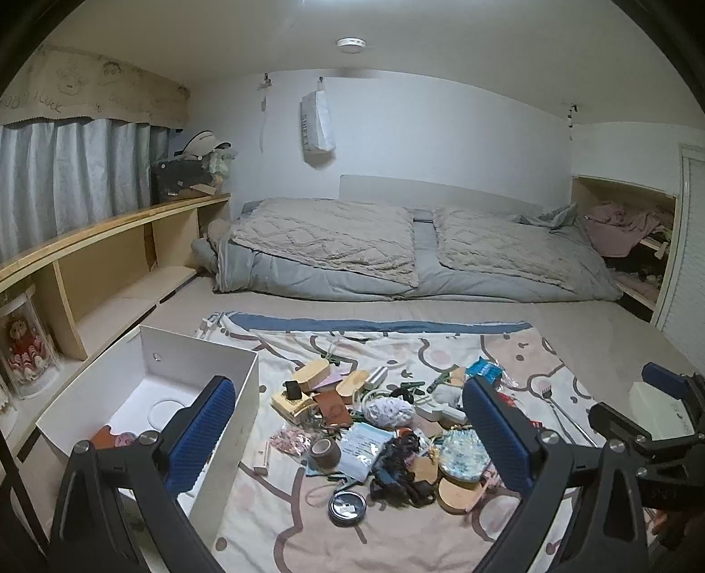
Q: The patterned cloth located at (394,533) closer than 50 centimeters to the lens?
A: Yes
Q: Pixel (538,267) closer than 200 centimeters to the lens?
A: Yes
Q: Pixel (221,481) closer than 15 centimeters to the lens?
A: No
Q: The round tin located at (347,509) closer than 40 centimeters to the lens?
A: Yes
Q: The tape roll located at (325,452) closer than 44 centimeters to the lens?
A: Yes
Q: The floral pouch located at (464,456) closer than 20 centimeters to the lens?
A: No
